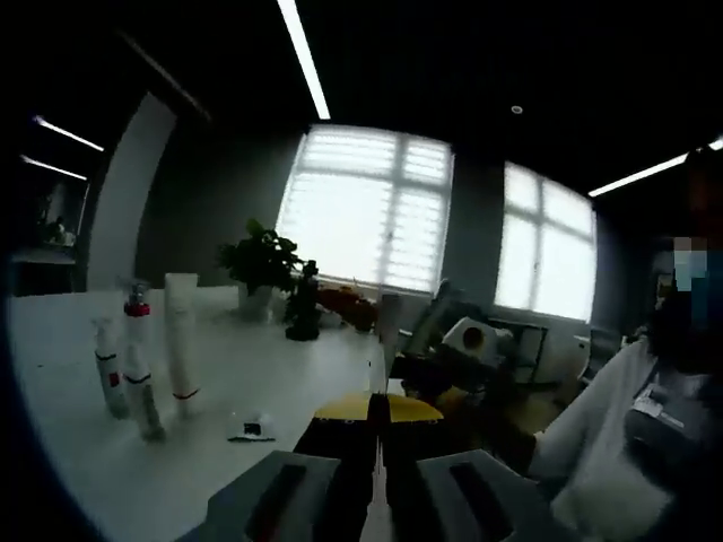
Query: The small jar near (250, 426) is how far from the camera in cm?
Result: The small jar near (250, 426) sits about 24 cm away.
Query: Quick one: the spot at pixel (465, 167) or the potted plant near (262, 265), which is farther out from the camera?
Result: The spot at pixel (465, 167).
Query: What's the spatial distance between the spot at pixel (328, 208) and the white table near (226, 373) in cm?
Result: Somewhere around 217 cm.
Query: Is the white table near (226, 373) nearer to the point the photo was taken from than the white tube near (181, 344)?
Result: no
